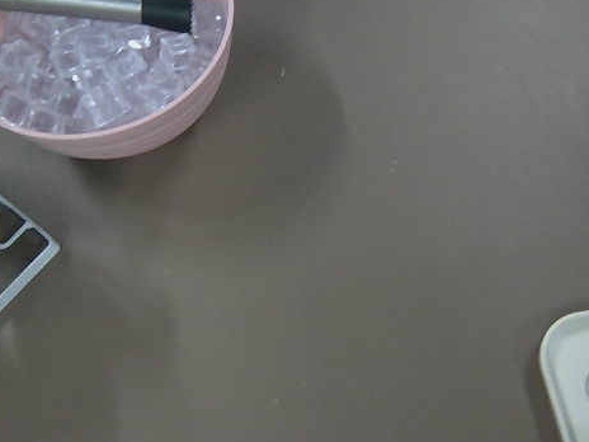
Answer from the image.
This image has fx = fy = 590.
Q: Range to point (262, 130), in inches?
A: Approximately 18.6 inches.
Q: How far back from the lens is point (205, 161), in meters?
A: Approximately 0.464 meters.
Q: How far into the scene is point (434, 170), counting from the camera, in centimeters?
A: Approximately 45.5 centimeters.
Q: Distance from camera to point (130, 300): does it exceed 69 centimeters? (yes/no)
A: No.
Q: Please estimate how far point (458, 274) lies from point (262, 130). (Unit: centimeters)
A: Approximately 18.9 centimeters.
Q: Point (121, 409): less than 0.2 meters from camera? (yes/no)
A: No.
